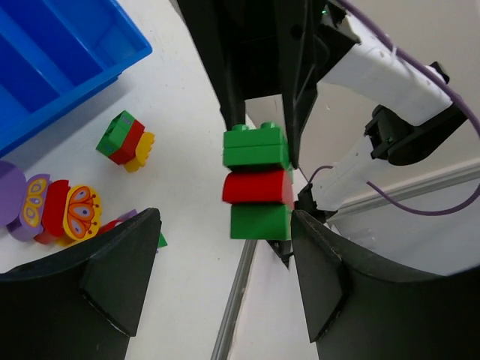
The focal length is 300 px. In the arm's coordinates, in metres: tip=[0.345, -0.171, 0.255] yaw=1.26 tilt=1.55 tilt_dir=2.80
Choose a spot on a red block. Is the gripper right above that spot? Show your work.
Red block: pixel (267, 187)
Where the gripper would land: (26, 298)
Gap right in the picture ≈ 0.006 m
Gap up in the picture ≈ 0.010 m
Picture right, in the arm's axes = (cos(yaw), sin(yaw)) = (cos(1.26), sin(1.26)) = (0.306, 0.952)
Picture up, in the arm's axes = (-sin(yaw), cos(yaw)) = (-0.952, 0.306)
Move = gap right · picture right + gap up · picture up = 0.006 · (0.306, 0.952) + 0.010 · (-0.952, 0.306) = (-0.008, 0.009) m
New position = tip + move = (0.345, -0.171) + (-0.008, 0.009) = (0.337, -0.162) m
Length of the move = √((-0.008)² + 0.009²) = 0.012 m
Lined up (within 0.02 m)? 0.012 < 0.02, so yes
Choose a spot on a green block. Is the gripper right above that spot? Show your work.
Green block: pixel (252, 221)
Where the gripper would land: (26, 298)
Gap right in the picture ≈ 0.017 m
Gap up in the picture ≈ 0.002 m
Picture right, in the arm's axes = (cos(yaw), sin(yaw)) = (cos(1.26), sin(1.26)) = (0.306, 0.952)
Picture up, in the arm's axes = (-sin(yaw), cos(yaw)) = (-0.952, 0.306)
Move = gap right · picture right + gap up · picture up = 0.017 · (0.306, 0.952) + 0.002 · (-0.952, 0.306) = (0.003, 0.017) m
New position = tip + move = (0.345, -0.171) + (0.003, 0.017) = (0.348, -0.154) m
Length of the move = √(0.003² + 0.017²) = 0.017 m
Lined up (within 0.02 m)? 0.017 < 0.02, so yes
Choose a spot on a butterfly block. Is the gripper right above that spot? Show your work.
Butterfly block: pixel (82, 213)
Where the gripper would land: (26, 298)
Gap right in the picture ≈ 0.009 m
Gap up in the picture ≈ 0.085 m
Picture right, in the arm's axes = (cos(yaw), sin(yaw)) = (cos(1.26), sin(1.26)) = (0.306, 0.952)
Picture up, in the arm's axes = (-sin(yaw), cos(yaw)) = (-0.952, 0.306)
Move = gap right · picture right + gap up · picture up = 0.009 · (0.306, 0.952) + 0.085 · (-0.952, 0.306) = (-0.078, 0.035) m
New position = tip + move = (0.345, -0.171) + (-0.078, 0.035) = (0.267, -0.136) m
Length of the move = √((-0.078)² + 0.035²) = 0.085 m
Lined up (within 0.02 m)? 0.085 ≥ 0.02, so no
